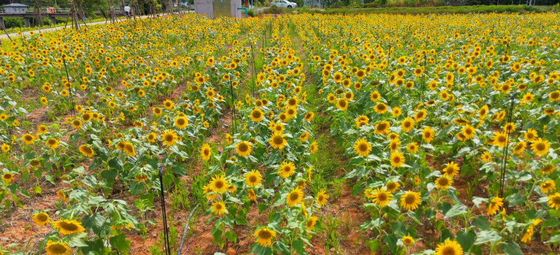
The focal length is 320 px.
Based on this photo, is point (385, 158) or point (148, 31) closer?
point (385, 158)

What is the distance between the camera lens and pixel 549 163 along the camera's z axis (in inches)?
94.5

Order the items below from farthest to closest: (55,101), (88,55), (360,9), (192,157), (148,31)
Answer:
(360,9), (148,31), (88,55), (55,101), (192,157)

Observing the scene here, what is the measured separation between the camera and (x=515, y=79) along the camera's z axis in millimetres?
4949

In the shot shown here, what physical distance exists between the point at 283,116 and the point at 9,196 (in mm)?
2995

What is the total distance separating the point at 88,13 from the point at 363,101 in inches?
1655

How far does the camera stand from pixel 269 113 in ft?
13.1

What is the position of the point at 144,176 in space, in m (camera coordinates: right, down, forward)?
(-1.22, 0.44, 2.90)

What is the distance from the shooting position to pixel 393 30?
449 inches

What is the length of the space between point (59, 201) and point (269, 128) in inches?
80.3

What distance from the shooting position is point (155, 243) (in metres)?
2.79

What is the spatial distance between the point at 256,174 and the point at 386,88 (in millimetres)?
2933

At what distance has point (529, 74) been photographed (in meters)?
4.86

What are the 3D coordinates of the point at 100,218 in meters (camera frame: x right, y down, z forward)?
(-1.25, 0.64, 2.24)

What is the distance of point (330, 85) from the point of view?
505cm

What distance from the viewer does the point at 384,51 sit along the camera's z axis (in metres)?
7.76

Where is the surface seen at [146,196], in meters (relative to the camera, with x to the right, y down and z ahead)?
(-1.24, 0.64, 3.00)

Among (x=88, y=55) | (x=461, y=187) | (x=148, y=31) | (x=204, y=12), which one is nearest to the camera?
(x=461, y=187)

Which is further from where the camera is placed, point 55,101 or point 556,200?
point 55,101

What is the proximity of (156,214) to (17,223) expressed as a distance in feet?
4.07

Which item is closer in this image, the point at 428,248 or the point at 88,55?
the point at 428,248

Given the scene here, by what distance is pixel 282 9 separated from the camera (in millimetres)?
35688

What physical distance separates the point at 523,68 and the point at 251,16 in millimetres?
28358
